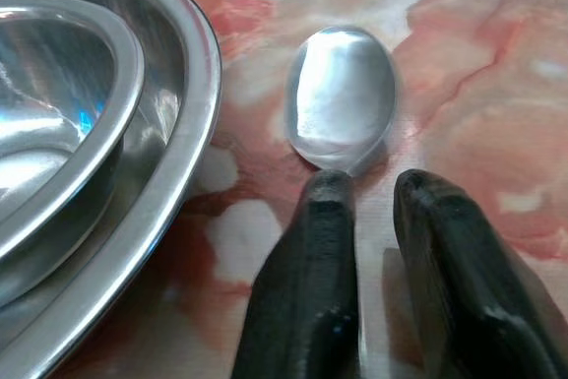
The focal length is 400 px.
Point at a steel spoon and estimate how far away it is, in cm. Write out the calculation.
Position in the image: (340, 98)
Edges: (286, 88), (394, 108)
Size in the image = sqrt((394 - 286)^2 + (108 - 88)^2) = 110 px
True size: about 4.3 cm
Depth = focal length * true size / size in the image = 400 * 4.3 / 110 = 15.6 cm
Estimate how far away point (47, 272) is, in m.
0.099
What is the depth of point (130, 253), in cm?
7.1
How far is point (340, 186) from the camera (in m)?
0.088
